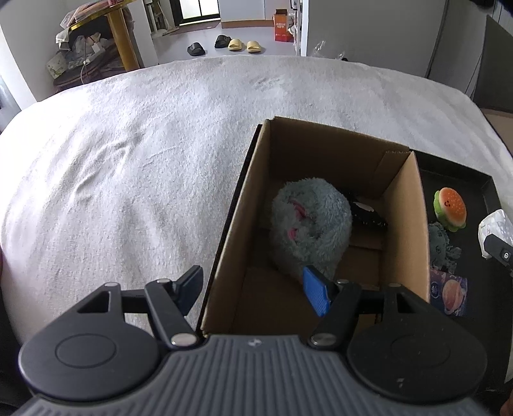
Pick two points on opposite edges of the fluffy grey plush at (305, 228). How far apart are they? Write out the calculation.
True size: about 6.6 cm
Endpoints: (270, 227), (351, 231)
Apparent size = sqrt((351 - 270)^2 + (231 - 227)^2) = 81 px
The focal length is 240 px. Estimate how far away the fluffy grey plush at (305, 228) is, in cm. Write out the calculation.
Distance from the camera = focal length * true size / apparent size = 240 * 6.6 / 81 = 19.6 cm
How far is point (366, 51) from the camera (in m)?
1.08
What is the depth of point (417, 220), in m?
0.16
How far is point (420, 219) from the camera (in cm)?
15.0
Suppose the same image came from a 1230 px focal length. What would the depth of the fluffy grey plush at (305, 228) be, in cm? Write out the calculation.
Distance from the camera = focal length * true size / apparent size = 1230 * 6.6 / 81 = 100.2 cm
